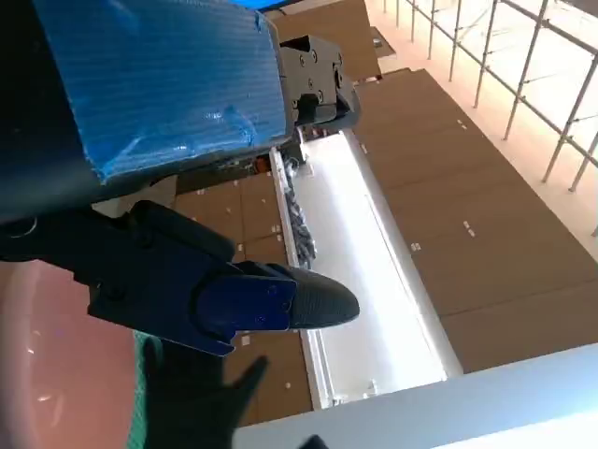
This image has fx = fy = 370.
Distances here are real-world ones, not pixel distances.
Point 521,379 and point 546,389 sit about 4.1 centimeters from each other.
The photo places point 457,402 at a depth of 72.6 centimeters.
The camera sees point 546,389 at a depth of 69.8 centimeters.
